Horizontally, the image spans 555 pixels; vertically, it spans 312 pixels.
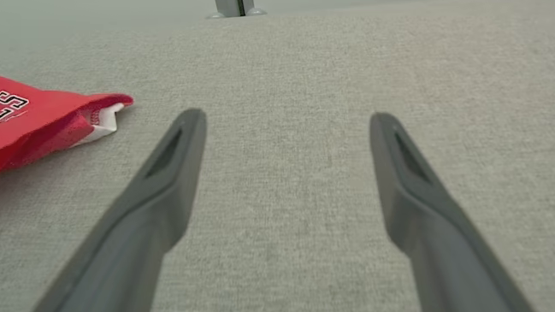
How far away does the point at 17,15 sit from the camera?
0.699m

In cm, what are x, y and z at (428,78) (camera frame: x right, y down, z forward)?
(9.9, -5.1, 26.6)

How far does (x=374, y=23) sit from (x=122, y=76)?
0.209 m

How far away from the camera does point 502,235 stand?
0.181 metres

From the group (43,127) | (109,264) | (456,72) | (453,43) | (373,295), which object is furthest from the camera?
(453,43)

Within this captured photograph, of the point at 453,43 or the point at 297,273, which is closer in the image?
the point at 297,273

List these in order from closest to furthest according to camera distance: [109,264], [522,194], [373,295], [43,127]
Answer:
1. [109,264]
2. [373,295]
3. [522,194]
4. [43,127]

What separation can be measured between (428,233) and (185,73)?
26.0 cm

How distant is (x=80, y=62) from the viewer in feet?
1.133

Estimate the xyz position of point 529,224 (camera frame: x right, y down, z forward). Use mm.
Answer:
(111, 30, 183)

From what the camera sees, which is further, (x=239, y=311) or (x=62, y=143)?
(x=62, y=143)

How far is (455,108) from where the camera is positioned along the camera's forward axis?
24.2cm

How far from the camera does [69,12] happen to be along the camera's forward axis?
0.687 metres

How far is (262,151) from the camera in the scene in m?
0.234

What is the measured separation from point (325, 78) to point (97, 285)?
23.3cm

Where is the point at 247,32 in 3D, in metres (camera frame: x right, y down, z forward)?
(-0.027, -0.108, 0.359)

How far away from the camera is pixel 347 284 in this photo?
0.175 metres

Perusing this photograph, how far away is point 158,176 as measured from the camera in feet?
0.282

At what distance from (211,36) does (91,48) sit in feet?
0.359

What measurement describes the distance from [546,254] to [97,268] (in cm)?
17.5

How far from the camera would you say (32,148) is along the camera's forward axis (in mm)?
235

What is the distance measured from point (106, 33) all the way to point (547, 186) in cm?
37.8

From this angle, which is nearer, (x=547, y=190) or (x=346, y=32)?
(x=547, y=190)
